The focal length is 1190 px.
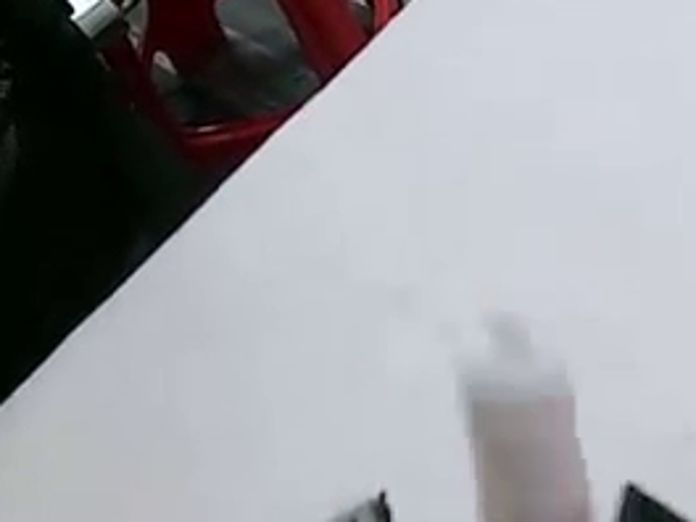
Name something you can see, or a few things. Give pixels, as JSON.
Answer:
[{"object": "pale stick", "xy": [523, 433]}]

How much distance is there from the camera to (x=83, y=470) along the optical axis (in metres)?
0.51

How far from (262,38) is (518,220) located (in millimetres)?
1425

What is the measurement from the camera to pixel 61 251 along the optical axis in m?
0.88

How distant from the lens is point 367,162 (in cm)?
55.9

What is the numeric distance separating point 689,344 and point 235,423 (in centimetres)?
18.6

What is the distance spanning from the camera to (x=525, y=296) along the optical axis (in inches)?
18.82

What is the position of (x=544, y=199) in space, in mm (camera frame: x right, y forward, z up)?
(84, 507, 27)

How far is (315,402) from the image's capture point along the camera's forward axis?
48.5 cm

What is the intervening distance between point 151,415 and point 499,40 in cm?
24.1

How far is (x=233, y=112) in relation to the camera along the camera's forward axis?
70.94 inches

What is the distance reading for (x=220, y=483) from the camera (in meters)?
0.48

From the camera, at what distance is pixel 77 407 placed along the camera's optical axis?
1.742 feet

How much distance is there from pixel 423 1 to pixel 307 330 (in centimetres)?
20.4

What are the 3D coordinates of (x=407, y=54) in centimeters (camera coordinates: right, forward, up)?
(3.0, 59.6, 10.3)
